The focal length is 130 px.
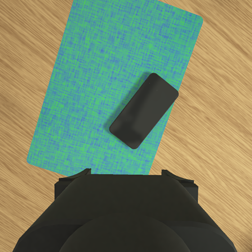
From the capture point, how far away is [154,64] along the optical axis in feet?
0.835

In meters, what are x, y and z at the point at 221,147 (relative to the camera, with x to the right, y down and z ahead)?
(0.204, 0.047, 0.267)

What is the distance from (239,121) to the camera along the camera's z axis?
0.264 m

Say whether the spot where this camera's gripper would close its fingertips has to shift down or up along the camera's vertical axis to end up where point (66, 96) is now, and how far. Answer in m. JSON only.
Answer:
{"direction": "up", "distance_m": 0.116}

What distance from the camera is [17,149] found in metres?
0.264

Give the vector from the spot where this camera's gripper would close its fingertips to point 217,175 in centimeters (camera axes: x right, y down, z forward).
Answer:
(19.8, 5.1, 11.9)

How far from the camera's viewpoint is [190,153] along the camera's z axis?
0.267 metres

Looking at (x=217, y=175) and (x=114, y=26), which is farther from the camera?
(x=217, y=175)

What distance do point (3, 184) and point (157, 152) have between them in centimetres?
33.6

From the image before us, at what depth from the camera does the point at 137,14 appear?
248 mm

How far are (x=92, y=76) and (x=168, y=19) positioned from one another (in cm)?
18.9

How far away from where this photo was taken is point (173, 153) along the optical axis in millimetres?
267

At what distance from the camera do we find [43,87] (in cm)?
25.6

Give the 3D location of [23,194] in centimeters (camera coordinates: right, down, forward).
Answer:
(-22.1, 14.7, 27.0)

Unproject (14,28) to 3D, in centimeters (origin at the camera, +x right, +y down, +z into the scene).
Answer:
(-22.0, -19.4, 24.8)

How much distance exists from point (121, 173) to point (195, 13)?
359mm

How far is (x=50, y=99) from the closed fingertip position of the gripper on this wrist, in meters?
0.218

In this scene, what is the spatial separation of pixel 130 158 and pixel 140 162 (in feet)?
0.072

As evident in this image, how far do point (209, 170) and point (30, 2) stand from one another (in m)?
0.499

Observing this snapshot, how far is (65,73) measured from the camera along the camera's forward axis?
0.834 feet

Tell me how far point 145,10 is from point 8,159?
41.6 centimetres

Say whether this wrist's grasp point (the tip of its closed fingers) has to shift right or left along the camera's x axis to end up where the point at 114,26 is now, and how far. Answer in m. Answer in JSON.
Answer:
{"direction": "left", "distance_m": 0.024}

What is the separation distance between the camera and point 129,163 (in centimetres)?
26.7
